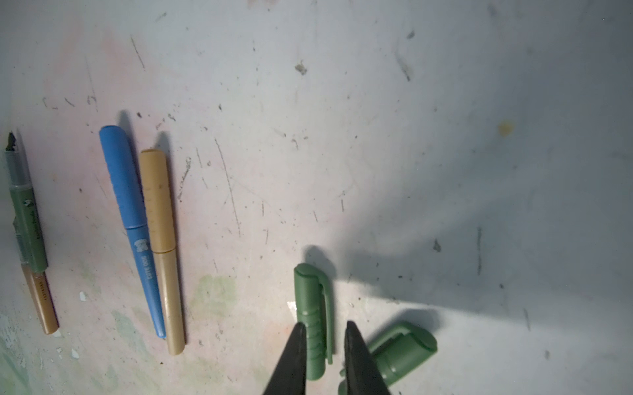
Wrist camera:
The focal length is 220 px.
(1) Which is closer to where the photo was taken from, the spot at (425, 25) or the spot at (169, 290)?
Solution: the spot at (425, 25)
(2) Which one is more distant from the lens: the spot at (157, 17) or the spot at (187, 282)?
Solution: Farther: the spot at (187, 282)
(3) depth of the spot at (480, 309)
(in cm)
Solution: It's 9.3 cm away.
